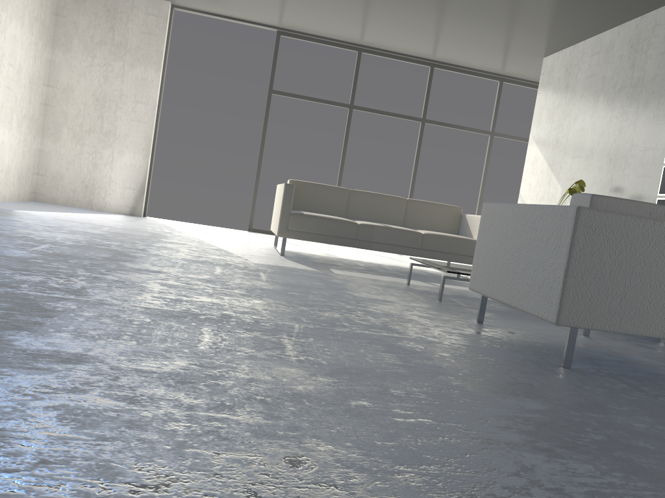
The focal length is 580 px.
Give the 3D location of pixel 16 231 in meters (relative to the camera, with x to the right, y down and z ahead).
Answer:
(-1.99, -0.11, 3.62)

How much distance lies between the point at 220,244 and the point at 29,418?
12.7 feet

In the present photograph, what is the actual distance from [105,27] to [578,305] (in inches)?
245

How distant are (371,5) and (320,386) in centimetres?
511

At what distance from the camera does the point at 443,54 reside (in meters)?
7.00

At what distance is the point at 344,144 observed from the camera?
23.8ft

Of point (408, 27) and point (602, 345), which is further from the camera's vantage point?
point (408, 27)

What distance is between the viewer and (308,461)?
1.02m

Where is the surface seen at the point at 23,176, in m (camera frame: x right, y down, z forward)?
(-3.30, -0.78, 6.14)

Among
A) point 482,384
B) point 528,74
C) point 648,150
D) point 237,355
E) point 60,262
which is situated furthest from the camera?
point 528,74

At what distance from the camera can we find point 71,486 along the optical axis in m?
0.82

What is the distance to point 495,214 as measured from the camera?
2.67 meters

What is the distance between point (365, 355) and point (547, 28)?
4916 mm

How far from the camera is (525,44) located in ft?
20.2

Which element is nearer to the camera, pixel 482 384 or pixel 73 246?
pixel 482 384

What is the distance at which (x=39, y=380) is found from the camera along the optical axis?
120 cm

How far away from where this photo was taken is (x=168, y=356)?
150 cm

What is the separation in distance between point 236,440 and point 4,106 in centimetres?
550

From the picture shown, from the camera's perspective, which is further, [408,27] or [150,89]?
[150,89]

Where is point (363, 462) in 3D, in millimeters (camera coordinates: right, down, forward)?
(57, 390, 1050)

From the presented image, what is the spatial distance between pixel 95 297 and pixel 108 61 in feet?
17.4

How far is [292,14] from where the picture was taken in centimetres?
638

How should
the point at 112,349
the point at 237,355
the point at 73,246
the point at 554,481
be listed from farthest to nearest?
the point at 73,246, the point at 237,355, the point at 112,349, the point at 554,481
